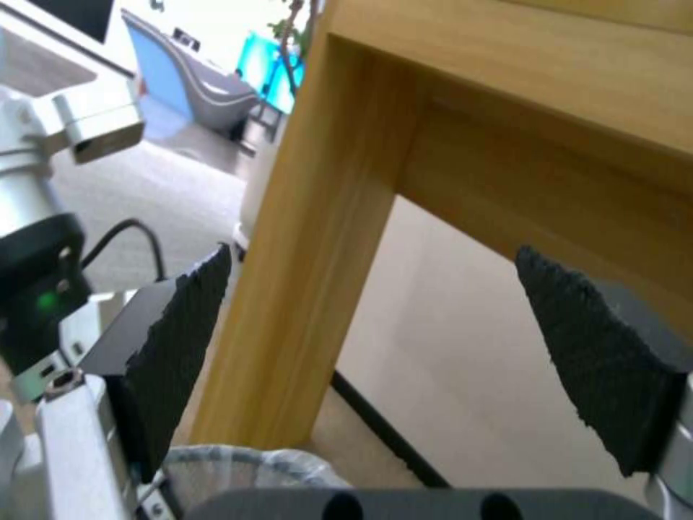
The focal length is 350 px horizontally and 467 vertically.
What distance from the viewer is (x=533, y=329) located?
37.78 inches

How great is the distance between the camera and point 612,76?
328 mm

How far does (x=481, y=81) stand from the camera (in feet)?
1.309

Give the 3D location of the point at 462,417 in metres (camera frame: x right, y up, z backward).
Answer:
(0.341, -0.352, -1.033)

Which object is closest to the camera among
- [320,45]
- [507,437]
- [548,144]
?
[320,45]

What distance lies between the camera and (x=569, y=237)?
674 mm

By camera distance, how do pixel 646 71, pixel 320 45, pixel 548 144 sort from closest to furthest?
pixel 646 71, pixel 320 45, pixel 548 144

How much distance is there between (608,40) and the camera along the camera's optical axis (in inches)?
13.03

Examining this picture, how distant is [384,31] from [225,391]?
1.701 ft

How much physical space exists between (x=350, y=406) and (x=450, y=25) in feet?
3.154

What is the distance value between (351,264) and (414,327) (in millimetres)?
387

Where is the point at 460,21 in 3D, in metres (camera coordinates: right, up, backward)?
(0.136, 0.212, -0.415)

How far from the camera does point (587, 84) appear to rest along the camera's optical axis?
13.39 inches

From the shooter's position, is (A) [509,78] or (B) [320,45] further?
(B) [320,45]

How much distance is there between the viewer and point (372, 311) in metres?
1.194

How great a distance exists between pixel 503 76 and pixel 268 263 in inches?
16.31

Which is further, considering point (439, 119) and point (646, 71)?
point (439, 119)

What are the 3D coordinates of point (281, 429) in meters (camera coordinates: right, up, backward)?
(-0.154, -0.300, -0.823)

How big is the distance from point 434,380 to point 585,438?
397 mm

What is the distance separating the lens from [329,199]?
2.257 ft

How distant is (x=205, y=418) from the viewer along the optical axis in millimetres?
616

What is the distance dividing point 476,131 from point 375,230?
0.284 m

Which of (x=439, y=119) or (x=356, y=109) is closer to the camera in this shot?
(x=356, y=109)
